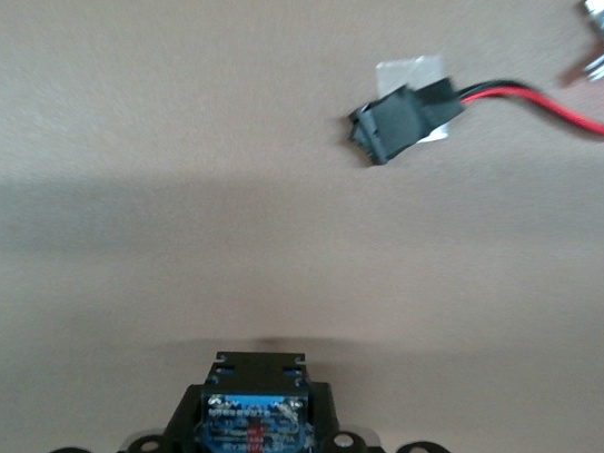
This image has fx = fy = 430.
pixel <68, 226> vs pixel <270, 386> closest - Pixel <270, 386>.
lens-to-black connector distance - 15.1 cm.
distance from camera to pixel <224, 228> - 16.6 cm.
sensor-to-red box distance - No red box in view.
